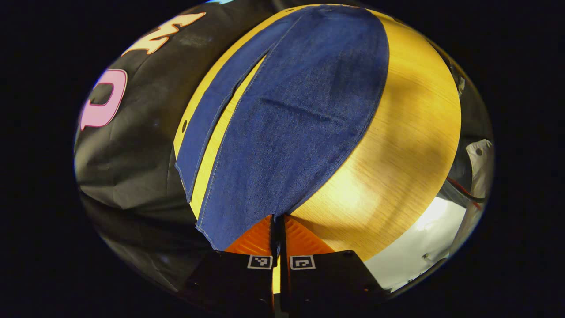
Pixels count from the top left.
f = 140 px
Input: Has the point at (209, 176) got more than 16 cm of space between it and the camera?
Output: Yes
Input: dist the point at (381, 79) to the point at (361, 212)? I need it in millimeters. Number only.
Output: 141
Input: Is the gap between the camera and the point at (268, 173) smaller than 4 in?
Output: No
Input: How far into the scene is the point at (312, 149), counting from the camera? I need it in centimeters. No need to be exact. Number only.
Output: 13
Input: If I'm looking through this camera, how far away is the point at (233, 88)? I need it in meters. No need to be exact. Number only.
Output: 0.25
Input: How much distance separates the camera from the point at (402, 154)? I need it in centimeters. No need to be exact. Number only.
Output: 8
